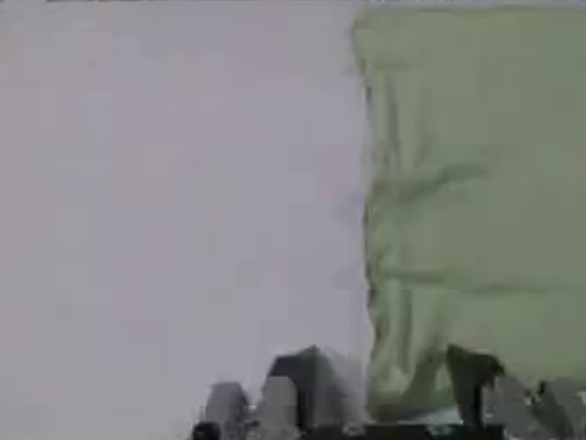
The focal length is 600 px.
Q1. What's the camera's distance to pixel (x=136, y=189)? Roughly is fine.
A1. 350 millimeters

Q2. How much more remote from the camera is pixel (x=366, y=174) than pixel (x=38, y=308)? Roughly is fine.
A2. 75 millimeters

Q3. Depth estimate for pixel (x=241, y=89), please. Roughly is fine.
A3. 455 millimeters

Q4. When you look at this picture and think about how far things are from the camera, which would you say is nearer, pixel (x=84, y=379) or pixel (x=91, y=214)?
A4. pixel (x=84, y=379)

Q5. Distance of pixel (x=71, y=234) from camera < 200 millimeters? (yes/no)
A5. no

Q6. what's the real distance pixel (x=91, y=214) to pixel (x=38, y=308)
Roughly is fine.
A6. 71 millimeters

